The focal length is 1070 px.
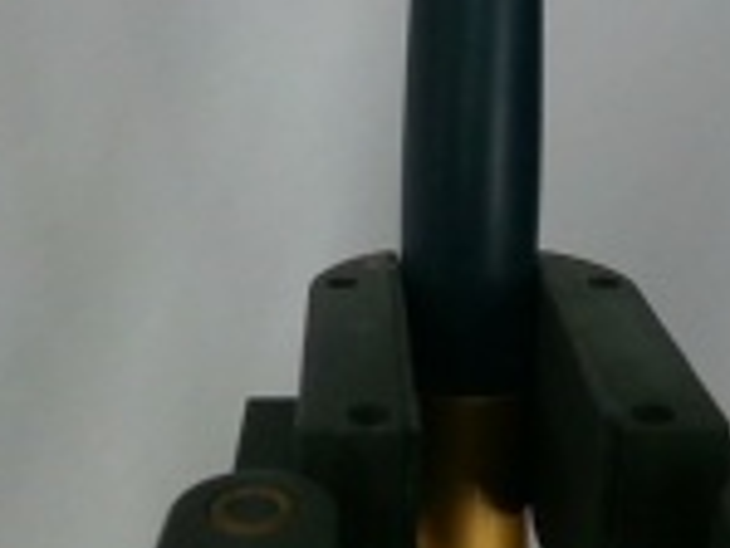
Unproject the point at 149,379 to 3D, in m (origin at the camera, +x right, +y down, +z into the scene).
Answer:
(-0.029, 0.014, 0.144)

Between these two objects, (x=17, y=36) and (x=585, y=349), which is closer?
(x=585, y=349)

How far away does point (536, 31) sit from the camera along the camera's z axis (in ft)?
0.265

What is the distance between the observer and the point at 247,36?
14.9 centimetres

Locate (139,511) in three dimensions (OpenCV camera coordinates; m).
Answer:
(-0.030, 0.032, 0.143)

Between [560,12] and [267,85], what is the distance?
0.046 metres

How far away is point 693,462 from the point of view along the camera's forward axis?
0.227ft

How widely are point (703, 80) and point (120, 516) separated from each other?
4.22 inches

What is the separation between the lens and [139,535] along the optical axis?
0.143m

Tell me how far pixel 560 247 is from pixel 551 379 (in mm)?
76

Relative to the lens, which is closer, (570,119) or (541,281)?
(541,281)

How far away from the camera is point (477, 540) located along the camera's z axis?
0.090 metres

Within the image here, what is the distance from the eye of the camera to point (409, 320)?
0.284 ft

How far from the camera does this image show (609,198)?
15.9 cm

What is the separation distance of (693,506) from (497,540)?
2.4 centimetres

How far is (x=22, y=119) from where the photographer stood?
14.3 cm

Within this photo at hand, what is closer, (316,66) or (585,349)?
(585,349)

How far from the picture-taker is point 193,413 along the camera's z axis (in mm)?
145

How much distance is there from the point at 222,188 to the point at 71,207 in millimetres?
20

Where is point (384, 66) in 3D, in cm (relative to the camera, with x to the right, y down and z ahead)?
(0.3, -3.0, 15.3)

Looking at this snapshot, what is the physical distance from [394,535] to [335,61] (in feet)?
0.309
